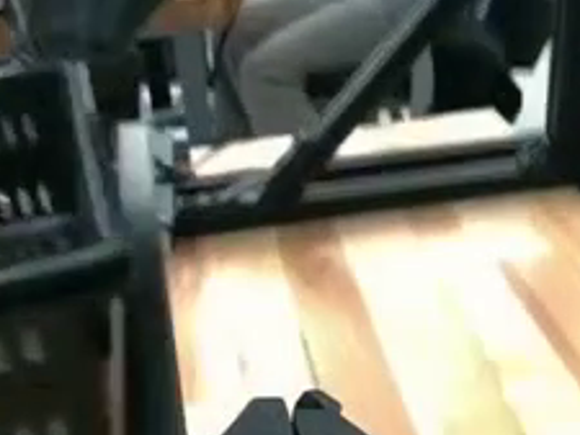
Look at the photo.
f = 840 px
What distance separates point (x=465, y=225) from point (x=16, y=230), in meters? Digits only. 0.386
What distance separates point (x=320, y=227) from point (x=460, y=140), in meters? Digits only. 0.182
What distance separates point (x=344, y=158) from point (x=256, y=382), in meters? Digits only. 0.269
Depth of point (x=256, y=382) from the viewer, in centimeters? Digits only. 45.6
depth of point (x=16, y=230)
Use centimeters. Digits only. 28.4
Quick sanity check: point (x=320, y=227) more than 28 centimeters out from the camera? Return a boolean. True
